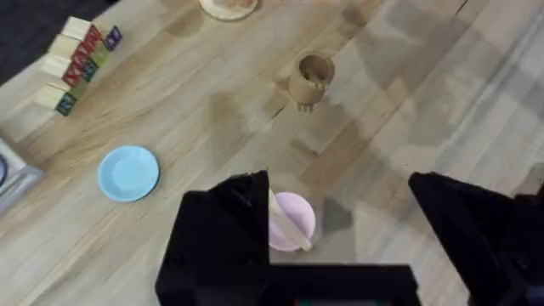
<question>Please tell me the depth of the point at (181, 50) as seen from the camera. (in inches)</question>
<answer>19.1 inches</answer>
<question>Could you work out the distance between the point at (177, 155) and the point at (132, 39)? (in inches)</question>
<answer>8.0 inches</answer>
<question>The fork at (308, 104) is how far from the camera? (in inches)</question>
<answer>19.0 inches</answer>
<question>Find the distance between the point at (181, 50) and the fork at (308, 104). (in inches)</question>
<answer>8.5 inches</answer>
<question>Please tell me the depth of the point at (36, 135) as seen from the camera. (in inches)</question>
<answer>16.9 inches</answer>
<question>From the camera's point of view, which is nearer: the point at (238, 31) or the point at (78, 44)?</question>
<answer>the point at (78, 44)</answer>
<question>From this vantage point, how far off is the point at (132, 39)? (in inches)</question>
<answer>19.0 inches</answer>
